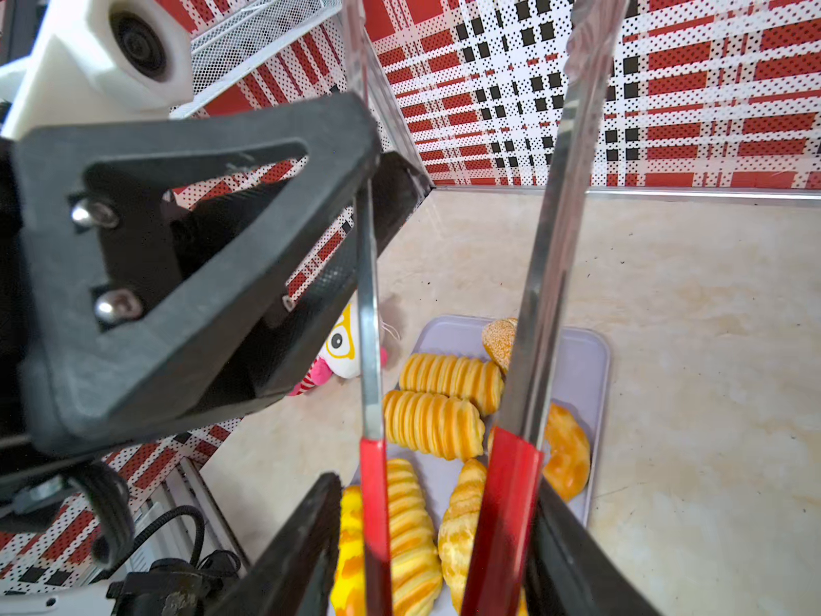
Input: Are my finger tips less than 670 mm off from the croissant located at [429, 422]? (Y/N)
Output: Y
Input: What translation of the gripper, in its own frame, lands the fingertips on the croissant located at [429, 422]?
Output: right 5 mm / down 206 mm / forward 233 mm
